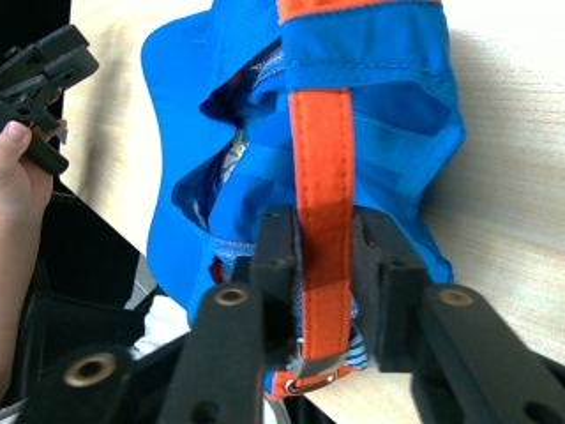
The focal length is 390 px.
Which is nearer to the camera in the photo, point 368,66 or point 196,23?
point 368,66

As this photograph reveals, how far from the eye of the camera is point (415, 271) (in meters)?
0.07

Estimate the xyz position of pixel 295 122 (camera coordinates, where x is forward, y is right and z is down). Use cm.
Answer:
(8.9, 0.3, -2.1)

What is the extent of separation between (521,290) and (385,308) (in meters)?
0.08

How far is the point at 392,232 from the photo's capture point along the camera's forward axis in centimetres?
8.5

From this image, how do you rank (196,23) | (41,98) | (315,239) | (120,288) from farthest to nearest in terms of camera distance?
(120,288) → (41,98) → (196,23) → (315,239)

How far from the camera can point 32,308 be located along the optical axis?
432 millimetres

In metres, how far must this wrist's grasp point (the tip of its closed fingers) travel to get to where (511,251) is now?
0.07

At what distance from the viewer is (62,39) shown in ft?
1.19

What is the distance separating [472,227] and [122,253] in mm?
1355

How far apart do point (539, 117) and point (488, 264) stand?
0.05 metres

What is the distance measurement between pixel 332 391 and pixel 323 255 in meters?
0.12

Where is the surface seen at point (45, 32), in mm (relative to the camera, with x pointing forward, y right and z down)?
(1028, -634, -479)

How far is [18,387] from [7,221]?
0.20 m

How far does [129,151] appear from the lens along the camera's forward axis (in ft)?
1.19

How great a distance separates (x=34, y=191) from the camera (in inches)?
15.49

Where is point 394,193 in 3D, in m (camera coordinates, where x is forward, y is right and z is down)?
(0.122, 0.036, -0.006)

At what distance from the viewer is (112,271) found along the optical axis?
132.5 cm

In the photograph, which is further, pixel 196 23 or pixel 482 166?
pixel 196 23

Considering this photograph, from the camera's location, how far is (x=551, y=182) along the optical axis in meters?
0.12

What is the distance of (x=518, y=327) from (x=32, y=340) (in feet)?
1.59

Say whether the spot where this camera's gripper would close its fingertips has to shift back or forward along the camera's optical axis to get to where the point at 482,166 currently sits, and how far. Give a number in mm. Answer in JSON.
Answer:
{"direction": "forward", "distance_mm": 24}

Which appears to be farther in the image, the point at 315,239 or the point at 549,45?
the point at 549,45

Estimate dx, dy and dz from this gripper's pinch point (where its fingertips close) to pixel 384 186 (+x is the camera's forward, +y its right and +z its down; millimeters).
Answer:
(10, 22, -15)

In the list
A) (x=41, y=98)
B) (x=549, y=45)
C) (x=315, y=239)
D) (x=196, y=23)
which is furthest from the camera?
(x=41, y=98)

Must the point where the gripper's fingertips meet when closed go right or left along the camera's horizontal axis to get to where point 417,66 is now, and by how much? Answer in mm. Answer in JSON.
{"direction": "right", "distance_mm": 21}

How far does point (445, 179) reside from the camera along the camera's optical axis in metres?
0.15
